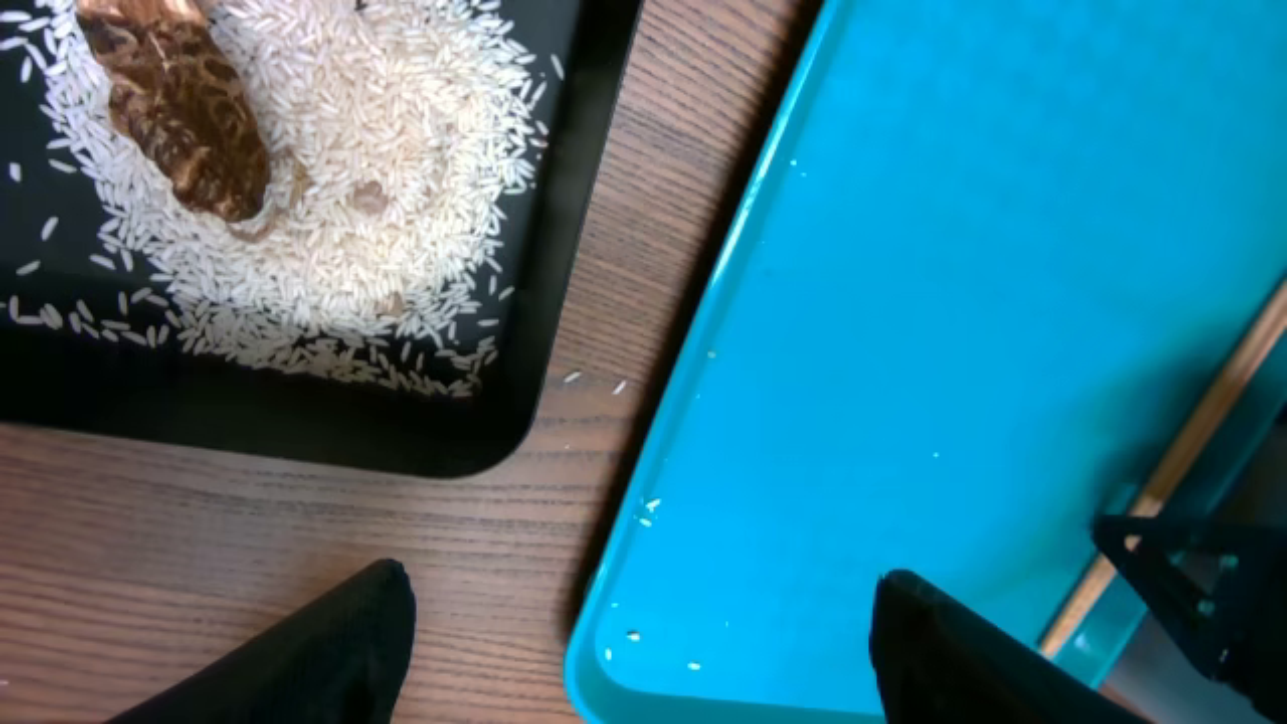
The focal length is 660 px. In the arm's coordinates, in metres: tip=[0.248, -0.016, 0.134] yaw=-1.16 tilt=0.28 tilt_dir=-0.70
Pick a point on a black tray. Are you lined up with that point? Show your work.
Black tray: at (123, 391)
Going straight down, the gripper lands at: (553, 368)
Offset right in the image ≈ -0.121 m
Offset up in the image ≈ -0.006 m
Image right, in the arm's axes = (cos(yaw), sin(yaw)) = (cos(-1.16), sin(-1.16)) = (0.399, -0.917)
Image up, in the arm's axes = (-sin(yaw), cos(yaw)) = (0.917, 0.399)
Move = offset right × image right + offset up × image up = -0.121 × (0.399, -0.917) + (-0.006) × (0.917, 0.399) = (-0.054, 0.109) m
Target = tip + move = (0.248, -0.016) + (-0.054, 0.109) = (0.194, 0.093) m
Distance to move = √((-0.054)² + 0.109²) = 0.122 m
Lined up (within 0.02 m)? 0.122 ≥ 0.02, so no
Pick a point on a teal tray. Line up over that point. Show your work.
Teal tray: at (1002, 260)
Going straight down, the gripper lands at: (553, 368)
Offset right in the image ≈ 0.187 m
Offset up in the image ≈ 0.018 m
Image right, in the arm's axes = (cos(yaw), sin(yaw)) = (cos(-1.16), sin(-1.16)) = (0.399, -0.917)
Image up, in the arm's axes = (-sin(yaw), cos(yaw)) = (0.917, 0.399)
Move = offset right × image right + offset up × image up = 0.187 × (0.399, -0.917) + 0.018 × (0.917, 0.399) = (0.091, -0.164) m
Target = tip + move = (0.248, -0.016) + (0.091, -0.164) = (0.339, -0.180) m
Distance to move = √(0.091² + (-0.164)²) = 0.188 m
Lined up before moving (within 0.02 m)? 0.188 ≥ 0.02, so no
